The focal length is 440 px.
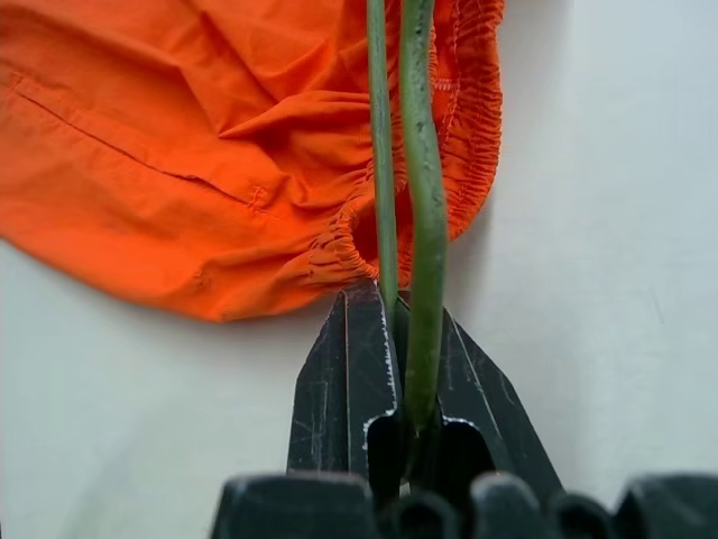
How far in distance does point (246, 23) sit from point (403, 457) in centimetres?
20.2

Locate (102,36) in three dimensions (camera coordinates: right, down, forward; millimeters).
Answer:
(-123, -113, 213)

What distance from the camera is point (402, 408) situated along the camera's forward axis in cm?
6.2

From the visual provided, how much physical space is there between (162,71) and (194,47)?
1.9cm

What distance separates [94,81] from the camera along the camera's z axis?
205 millimetres

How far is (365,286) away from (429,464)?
34mm

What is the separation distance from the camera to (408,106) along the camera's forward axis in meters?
0.064

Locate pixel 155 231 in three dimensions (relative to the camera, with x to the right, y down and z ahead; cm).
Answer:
(-7.8, -1.4, 17.3)

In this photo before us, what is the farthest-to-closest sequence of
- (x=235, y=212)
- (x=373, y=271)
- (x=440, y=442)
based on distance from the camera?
(x=235, y=212) → (x=373, y=271) → (x=440, y=442)

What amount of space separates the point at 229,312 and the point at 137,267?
0.140 feet

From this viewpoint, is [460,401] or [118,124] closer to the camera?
[460,401]

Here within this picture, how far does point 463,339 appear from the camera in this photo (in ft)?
0.237

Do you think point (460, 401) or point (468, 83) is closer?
point (460, 401)

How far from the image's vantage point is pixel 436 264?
61 mm

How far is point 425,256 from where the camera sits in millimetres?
61

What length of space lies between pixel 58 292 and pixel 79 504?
0.272 feet

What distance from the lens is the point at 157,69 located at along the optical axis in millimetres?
199

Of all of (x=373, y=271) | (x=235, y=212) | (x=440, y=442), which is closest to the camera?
(x=440, y=442)

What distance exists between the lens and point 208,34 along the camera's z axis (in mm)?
205

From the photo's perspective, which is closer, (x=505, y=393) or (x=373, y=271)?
(x=505, y=393)

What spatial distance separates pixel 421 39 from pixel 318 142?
11.2 cm

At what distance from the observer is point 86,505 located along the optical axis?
15.2cm

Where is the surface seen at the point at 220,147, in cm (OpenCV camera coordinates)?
(-5.6, -5.0, 18.3)
